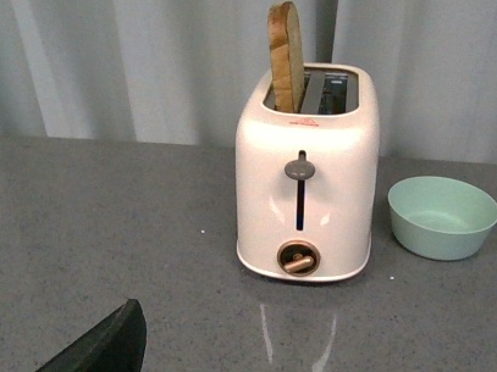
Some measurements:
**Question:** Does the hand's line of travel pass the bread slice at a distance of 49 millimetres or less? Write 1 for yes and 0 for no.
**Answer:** 1

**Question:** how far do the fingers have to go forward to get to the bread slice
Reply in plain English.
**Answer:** The forward distance from the fingertips along the approach axis to the bread slice is 367 millimetres.

